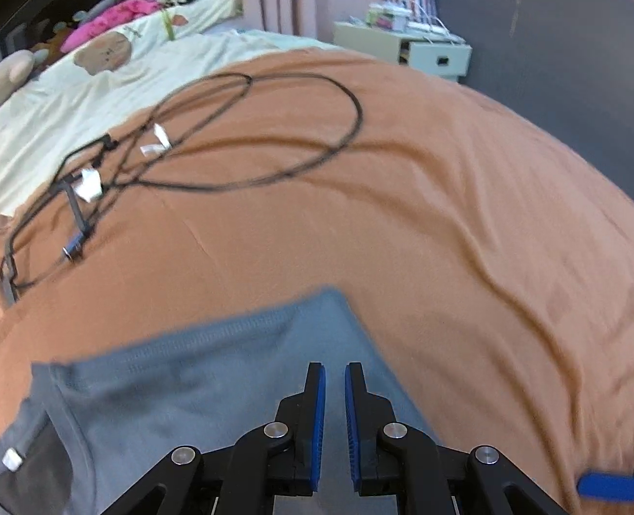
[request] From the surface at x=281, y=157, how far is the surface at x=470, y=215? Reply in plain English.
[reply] The distance is about 14.6 cm.
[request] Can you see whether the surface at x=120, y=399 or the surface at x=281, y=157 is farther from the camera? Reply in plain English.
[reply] The surface at x=281, y=157.
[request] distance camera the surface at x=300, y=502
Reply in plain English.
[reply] About 11.0 cm.
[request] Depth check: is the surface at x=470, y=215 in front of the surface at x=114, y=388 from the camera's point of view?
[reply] no
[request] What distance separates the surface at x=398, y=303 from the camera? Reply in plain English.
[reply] Roughly 17.2 cm.
